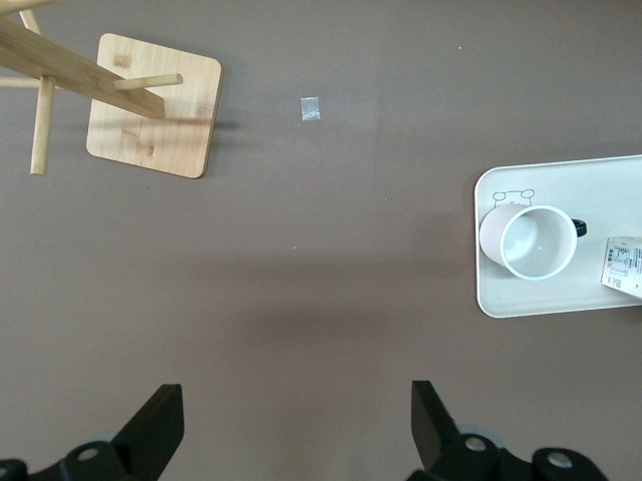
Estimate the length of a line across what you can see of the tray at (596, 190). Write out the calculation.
True span ≈ 22.3 cm
Edge pixels: (554, 162), (566, 311)
Span in pixels = √((566 - 554)² + (311 - 162)²) = 149 px
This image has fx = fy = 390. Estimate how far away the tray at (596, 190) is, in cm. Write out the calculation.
Depth = focal length × true span / span in pixels = 390 × 22.3 / 149 = 58.4 cm
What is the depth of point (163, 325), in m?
0.577
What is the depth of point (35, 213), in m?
0.549
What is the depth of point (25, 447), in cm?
60.7
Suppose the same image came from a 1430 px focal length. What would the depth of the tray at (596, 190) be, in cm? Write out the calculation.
Depth = focal length × true span / span in pixels = 1430 × 22.3 / 149 = 214.0 cm
